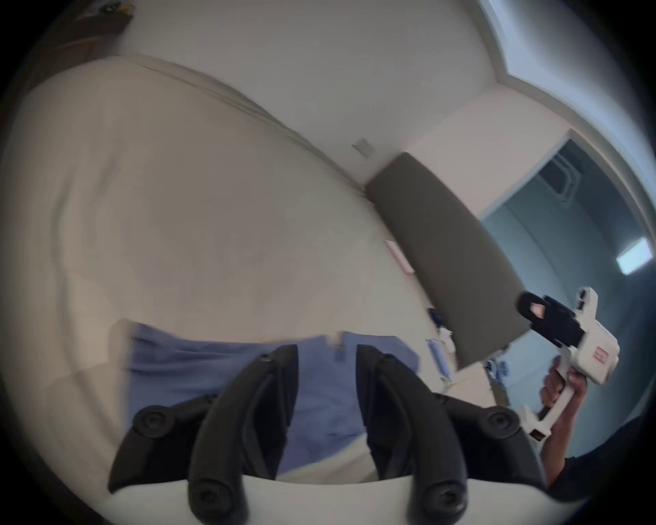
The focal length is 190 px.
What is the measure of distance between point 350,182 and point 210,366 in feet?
4.316

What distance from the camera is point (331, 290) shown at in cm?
37.3

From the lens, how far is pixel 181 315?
0.503ft

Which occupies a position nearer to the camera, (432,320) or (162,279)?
(162,279)

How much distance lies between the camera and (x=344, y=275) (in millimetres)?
445

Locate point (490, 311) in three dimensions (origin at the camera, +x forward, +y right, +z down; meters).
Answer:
(0.722, 0.801, 0.240)

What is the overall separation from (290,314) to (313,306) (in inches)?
2.16

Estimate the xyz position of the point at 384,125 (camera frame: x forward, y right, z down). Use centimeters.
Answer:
(116.5, 41.9, -102.0)

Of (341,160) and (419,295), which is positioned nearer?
(419,295)

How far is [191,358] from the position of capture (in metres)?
0.137

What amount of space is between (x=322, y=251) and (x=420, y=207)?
99.4cm

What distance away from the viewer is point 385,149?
134.2cm

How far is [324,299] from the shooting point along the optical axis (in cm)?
34.0

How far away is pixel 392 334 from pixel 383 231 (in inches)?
30.47

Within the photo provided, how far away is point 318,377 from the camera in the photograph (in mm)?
227

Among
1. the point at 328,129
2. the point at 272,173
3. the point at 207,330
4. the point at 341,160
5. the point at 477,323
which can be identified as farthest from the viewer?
the point at 341,160

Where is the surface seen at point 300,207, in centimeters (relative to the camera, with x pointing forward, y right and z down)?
(48.7, -7.2, -14.6)

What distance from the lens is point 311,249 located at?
0.407 metres

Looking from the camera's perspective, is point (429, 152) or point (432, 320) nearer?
point (432, 320)

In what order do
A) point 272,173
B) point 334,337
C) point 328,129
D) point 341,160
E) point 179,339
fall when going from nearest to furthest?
point 179,339, point 334,337, point 272,173, point 328,129, point 341,160

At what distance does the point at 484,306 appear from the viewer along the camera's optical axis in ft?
2.456

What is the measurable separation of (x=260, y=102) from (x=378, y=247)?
1.087 meters

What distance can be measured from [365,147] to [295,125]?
1.817 ft
